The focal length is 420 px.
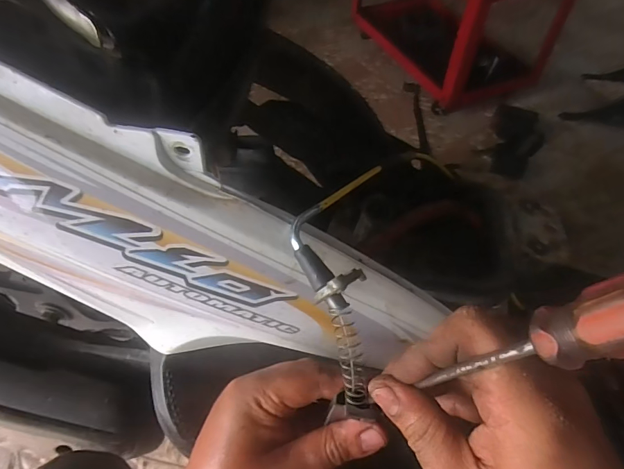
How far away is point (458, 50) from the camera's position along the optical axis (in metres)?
1.111

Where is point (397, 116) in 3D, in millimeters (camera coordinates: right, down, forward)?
(267, -366, 1311)

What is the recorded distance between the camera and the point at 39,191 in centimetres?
21.4

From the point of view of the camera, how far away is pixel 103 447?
445 mm

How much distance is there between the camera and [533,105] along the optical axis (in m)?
1.343

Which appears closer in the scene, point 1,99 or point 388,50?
point 1,99

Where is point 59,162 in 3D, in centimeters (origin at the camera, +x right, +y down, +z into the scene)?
(-12.6, -3.6, 21.0)

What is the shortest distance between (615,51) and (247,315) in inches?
82.44

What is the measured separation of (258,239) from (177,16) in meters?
0.145

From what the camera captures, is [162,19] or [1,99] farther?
[162,19]

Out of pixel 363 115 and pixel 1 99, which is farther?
pixel 363 115

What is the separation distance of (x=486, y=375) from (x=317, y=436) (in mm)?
107

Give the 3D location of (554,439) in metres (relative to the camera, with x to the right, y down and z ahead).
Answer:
(0.091, 0.077, 0.157)

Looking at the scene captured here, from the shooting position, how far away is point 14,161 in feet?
0.682

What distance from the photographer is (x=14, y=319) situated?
442 millimetres

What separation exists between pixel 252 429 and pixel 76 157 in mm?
168

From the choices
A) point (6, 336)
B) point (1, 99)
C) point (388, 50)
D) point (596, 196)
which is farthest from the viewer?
point (388, 50)

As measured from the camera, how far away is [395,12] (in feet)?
4.847

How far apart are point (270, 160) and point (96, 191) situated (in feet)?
1.225

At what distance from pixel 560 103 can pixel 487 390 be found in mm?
1441

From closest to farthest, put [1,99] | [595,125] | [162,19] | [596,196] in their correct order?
[1,99], [162,19], [596,196], [595,125]

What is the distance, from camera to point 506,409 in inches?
6.43

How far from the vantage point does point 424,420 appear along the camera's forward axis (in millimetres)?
193
